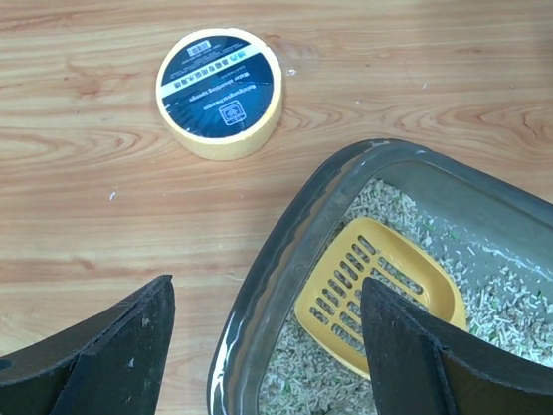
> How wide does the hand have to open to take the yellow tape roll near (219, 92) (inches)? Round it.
4 inches
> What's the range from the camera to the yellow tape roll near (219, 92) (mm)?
353 millimeters
